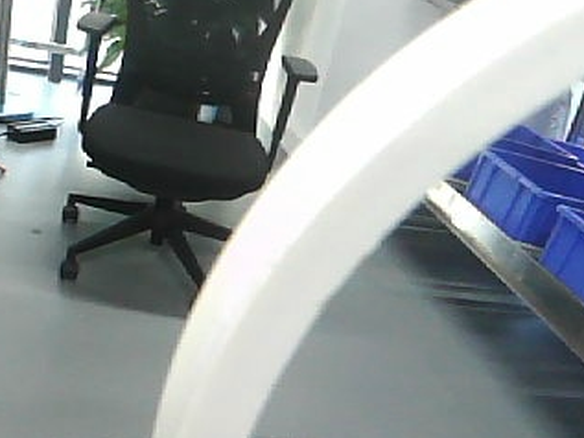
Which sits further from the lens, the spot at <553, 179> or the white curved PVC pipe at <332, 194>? Given the white curved PVC pipe at <332, 194> and the spot at <553, 179>, the farther one from the lens is the spot at <553, 179>.
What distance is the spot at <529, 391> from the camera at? Looking through the camera, the spot at <529, 391> is about 2.4 m away.
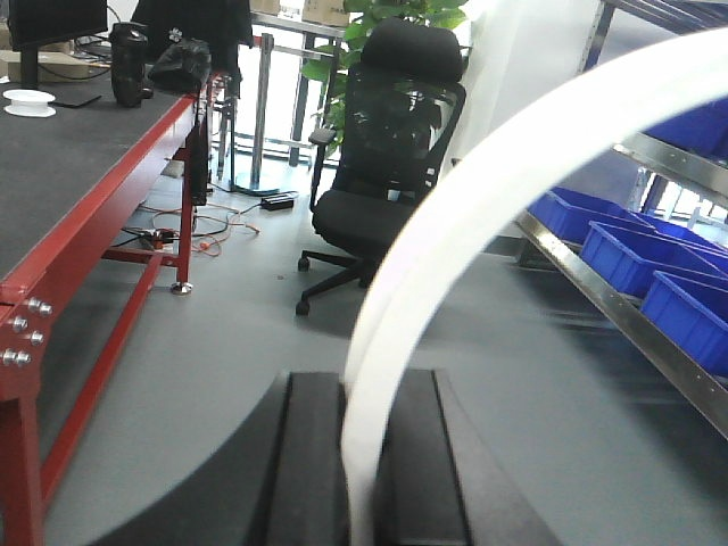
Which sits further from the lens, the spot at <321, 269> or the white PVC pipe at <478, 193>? Given the white PVC pipe at <478, 193> and the spot at <321, 269>, the farther one from the lens is the spot at <321, 269>.
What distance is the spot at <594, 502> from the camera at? Looking through the camera, the spot at <594, 502> is about 1.6 m away.
